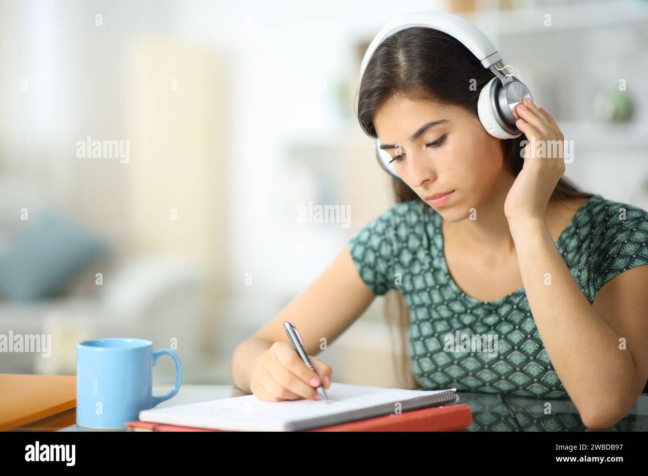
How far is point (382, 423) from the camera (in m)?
0.656
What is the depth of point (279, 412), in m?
0.663
